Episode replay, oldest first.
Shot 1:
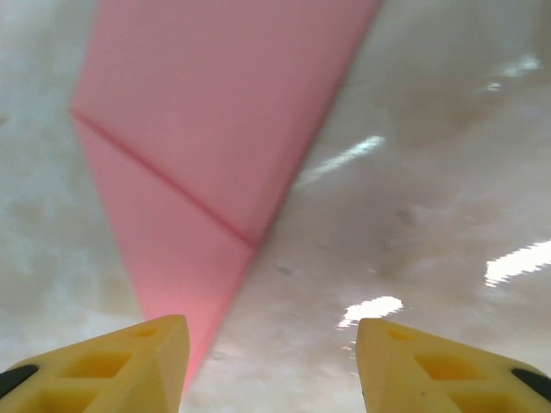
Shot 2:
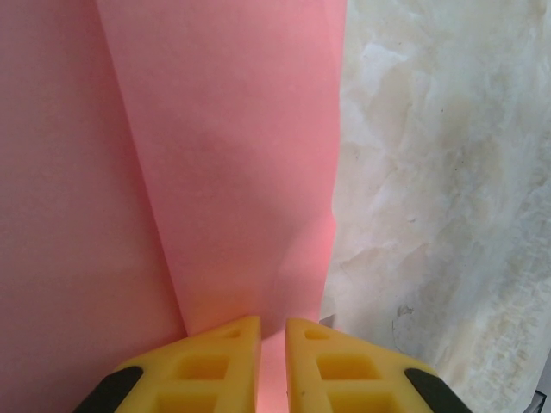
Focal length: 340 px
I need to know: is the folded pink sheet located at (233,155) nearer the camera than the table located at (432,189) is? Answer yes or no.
yes

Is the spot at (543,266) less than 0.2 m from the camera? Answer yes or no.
no

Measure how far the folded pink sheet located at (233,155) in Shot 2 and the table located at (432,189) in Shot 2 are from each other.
approximately 0.10 m

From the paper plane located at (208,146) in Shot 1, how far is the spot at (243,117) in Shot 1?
approximately 0.02 m

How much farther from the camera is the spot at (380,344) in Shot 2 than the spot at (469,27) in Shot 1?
0.05 m

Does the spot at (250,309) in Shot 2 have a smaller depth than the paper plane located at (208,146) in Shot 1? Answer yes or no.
yes

